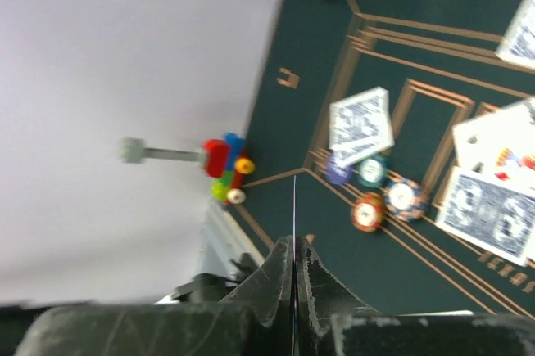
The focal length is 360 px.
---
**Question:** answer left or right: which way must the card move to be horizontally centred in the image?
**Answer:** Left

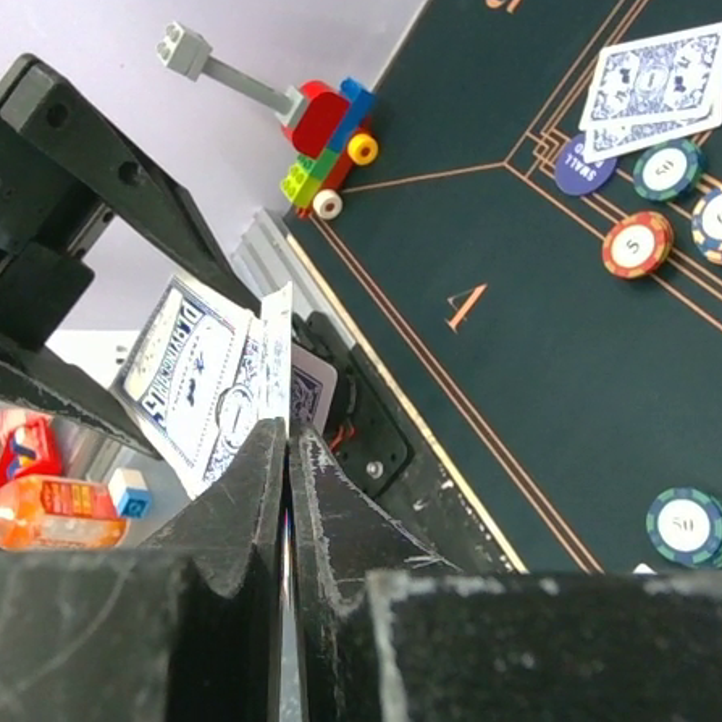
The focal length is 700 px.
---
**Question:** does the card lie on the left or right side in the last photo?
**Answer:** Right

